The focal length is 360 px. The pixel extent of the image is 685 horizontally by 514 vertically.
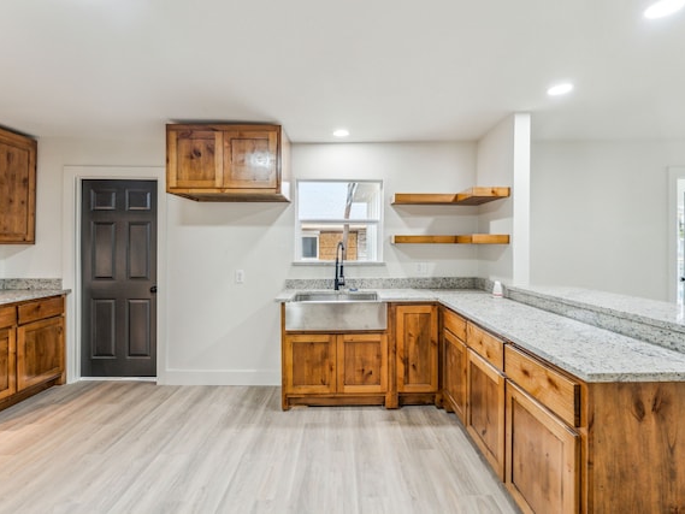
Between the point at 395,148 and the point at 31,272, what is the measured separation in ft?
12.2

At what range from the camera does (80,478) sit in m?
2.06

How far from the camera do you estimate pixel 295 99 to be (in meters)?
2.58

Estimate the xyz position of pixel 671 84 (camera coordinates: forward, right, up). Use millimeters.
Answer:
(2326, 2102, 1101)

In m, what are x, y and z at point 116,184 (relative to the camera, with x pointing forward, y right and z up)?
(3.58, -2.22, 0.71)

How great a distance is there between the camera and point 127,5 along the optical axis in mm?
1595

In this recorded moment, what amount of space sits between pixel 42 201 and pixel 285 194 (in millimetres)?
2402

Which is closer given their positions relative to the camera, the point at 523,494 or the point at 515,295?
the point at 523,494

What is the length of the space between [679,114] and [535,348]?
8.98 ft

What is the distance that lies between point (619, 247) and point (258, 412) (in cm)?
368

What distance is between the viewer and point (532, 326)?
6.21 ft

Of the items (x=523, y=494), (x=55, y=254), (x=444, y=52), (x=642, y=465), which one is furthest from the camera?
(x=55, y=254)

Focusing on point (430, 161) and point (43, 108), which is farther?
point (430, 161)

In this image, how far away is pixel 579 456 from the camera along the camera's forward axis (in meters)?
1.26

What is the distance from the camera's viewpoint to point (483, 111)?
2814mm

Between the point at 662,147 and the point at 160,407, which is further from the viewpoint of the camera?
the point at 662,147

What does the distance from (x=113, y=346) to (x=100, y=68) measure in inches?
104

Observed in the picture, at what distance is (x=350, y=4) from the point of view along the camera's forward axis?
157cm

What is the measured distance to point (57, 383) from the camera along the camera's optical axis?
11.3 ft

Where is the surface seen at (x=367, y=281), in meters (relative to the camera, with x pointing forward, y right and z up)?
(3.55, 0.25, -0.23)

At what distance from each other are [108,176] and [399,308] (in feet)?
9.91

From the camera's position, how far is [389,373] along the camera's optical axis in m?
2.93

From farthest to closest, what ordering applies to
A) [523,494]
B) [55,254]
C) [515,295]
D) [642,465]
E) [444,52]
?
[55,254], [515,295], [444,52], [523,494], [642,465]
